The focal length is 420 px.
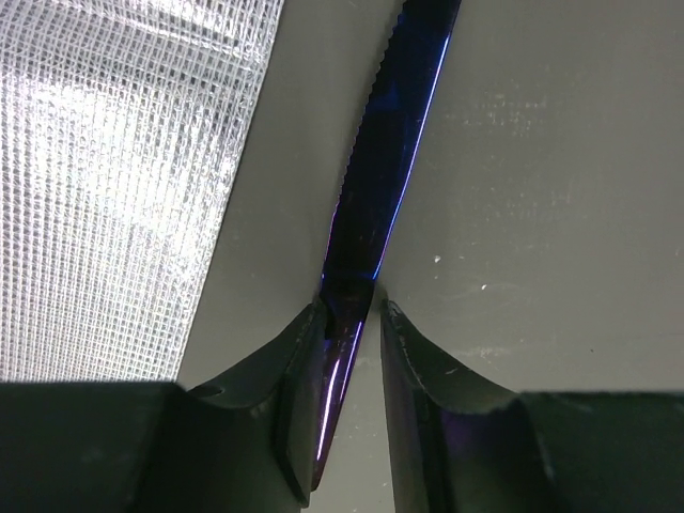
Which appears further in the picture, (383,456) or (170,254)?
(383,456)

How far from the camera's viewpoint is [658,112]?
123 mm

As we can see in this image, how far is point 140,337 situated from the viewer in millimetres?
151

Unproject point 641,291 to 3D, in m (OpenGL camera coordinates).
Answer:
(0.108, -0.012, -0.152)

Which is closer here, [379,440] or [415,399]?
[415,399]

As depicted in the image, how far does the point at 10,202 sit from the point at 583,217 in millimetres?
182

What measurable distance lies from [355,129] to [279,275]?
55mm

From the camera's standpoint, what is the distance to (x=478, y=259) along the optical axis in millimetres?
143

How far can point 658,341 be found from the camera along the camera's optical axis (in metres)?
0.162

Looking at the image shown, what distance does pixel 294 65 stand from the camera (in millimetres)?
114

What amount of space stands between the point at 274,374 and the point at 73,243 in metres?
0.094

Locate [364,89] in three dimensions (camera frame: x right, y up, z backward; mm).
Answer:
(5, 47, -118)

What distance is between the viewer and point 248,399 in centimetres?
6.7

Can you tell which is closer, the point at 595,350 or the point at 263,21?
the point at 263,21

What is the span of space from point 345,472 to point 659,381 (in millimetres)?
140

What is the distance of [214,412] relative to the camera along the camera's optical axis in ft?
0.142

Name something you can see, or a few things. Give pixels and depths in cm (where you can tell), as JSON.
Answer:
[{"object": "dark blue knife", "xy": [384, 159], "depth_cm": 12.6}, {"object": "clear mesh sheet", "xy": [117, 183]}, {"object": "bench", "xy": [534, 215], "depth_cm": 13.7}]

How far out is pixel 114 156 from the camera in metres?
0.122
